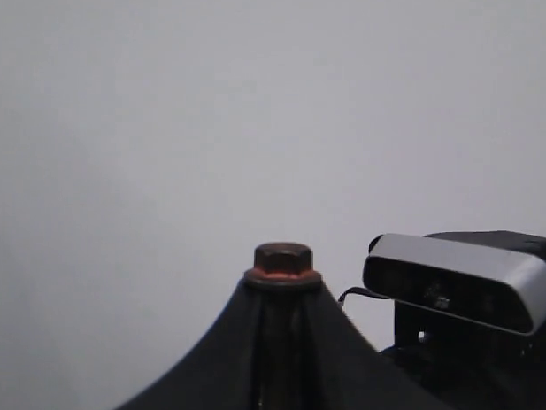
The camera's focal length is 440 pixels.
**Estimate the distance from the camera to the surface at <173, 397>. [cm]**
7cm

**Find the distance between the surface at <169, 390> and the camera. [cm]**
7cm

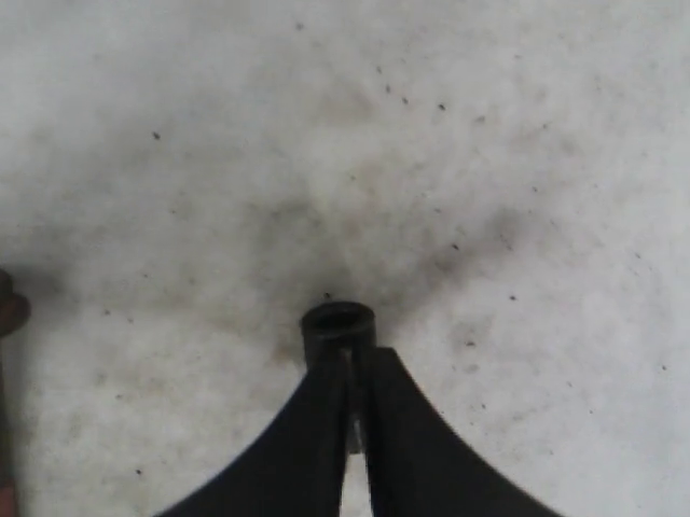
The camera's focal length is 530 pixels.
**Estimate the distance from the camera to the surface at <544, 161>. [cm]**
14cm

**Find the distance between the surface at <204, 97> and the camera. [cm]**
11cm

